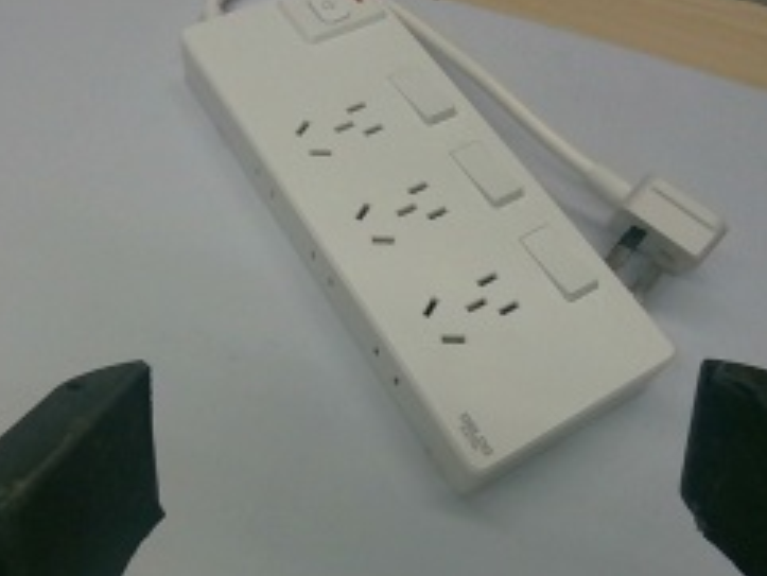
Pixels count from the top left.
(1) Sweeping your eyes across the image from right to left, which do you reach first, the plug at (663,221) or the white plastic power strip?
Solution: The plug.
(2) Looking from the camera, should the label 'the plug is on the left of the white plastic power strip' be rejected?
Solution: Yes.
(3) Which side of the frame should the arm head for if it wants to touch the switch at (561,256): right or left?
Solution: Right.
